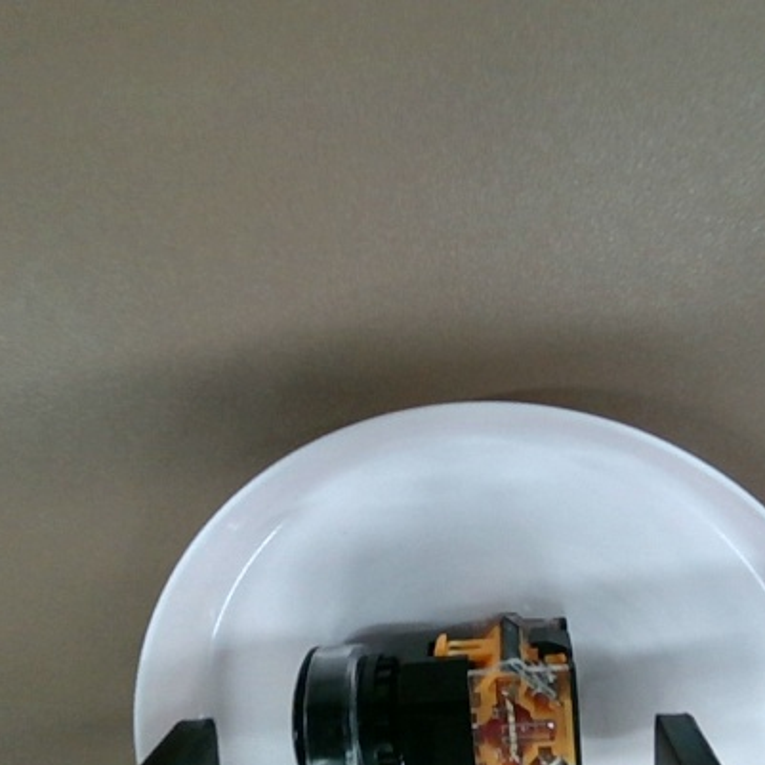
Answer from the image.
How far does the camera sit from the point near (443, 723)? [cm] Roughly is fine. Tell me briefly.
Somewhere near 17 centimetres.
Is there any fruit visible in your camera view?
No, there isn't.
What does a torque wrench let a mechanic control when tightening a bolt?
How much turning force is applied.
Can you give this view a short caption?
A black and orange electrical-looking part lies on a white plate on a brownish surface.
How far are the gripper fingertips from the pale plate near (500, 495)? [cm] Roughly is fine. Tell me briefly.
Estimated at 6 centimetres.
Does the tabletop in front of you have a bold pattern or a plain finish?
It has a plain finish with a faint, fine grain.
